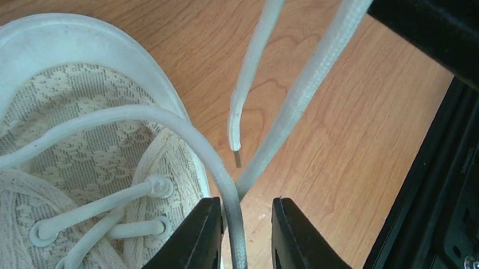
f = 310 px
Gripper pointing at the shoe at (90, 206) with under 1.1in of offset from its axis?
No
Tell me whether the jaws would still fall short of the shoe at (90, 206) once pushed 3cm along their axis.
No
